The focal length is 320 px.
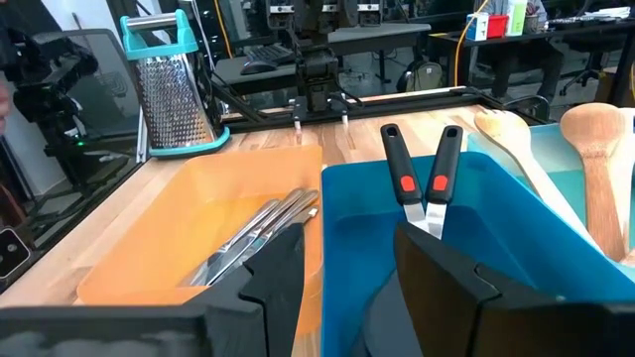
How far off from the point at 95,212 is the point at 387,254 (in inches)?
17.10

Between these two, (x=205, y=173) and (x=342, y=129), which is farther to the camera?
(x=342, y=129)

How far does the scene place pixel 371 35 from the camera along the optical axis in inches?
52.10

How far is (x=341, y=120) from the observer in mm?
741

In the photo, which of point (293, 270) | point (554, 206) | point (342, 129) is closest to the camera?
point (293, 270)

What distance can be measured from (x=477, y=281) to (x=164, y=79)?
2.134 feet

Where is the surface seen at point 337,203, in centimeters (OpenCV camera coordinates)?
(1.9, 2.9, 39.3)

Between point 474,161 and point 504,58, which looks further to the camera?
point 504,58

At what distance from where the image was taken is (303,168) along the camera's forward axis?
434mm

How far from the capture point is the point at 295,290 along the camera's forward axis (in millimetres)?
87

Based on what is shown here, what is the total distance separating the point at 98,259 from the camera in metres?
0.38

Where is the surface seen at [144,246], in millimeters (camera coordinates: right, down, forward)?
(-173, 64, 312)

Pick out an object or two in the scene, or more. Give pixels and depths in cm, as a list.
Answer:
- blue tray [347,249]: 34.4 cm

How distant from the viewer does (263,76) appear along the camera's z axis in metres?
1.18

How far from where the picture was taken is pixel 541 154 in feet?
1.48

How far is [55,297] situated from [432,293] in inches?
15.73

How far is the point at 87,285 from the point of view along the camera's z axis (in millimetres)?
243

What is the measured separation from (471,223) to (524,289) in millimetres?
319
